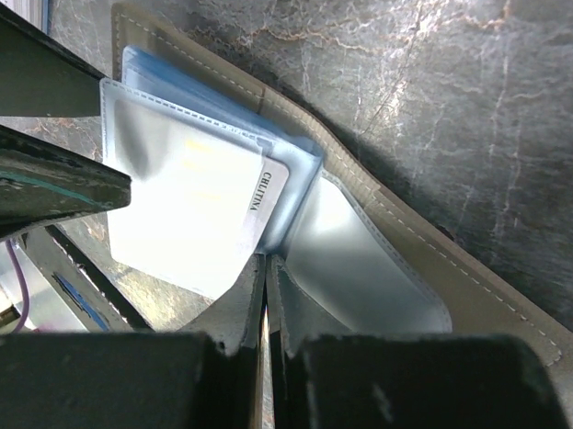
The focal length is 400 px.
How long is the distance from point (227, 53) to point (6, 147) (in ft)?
0.22

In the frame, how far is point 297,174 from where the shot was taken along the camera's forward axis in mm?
116

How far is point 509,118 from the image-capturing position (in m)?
0.08

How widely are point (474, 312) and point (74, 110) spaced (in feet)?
0.47

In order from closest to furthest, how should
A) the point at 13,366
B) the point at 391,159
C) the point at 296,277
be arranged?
the point at 13,366, the point at 391,159, the point at 296,277

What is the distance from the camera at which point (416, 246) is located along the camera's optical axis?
0.11 meters

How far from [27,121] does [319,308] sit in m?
0.28

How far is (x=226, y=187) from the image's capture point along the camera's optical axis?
127 millimetres

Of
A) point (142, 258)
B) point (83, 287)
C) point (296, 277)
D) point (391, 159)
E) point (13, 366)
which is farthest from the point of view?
point (83, 287)

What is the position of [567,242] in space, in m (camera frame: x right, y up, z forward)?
(0.059, -0.006, 0.085)

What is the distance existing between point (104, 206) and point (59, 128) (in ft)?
0.51

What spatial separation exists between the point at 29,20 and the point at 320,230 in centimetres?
19.5

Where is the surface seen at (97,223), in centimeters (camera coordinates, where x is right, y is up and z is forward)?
(-13.2, -0.6, 27.2)

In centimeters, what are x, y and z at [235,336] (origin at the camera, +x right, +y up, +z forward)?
(-0.9, -2.3, 7.3)

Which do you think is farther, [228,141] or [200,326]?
[228,141]

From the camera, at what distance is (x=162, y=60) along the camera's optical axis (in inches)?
4.81

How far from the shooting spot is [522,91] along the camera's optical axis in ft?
0.26

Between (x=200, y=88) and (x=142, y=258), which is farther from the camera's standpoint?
(x=142, y=258)

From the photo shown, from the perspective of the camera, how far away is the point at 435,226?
0.10 m

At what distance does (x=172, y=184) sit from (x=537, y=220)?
0.342 ft

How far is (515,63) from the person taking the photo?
3.04 inches

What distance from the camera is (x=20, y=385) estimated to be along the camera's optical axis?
30 mm
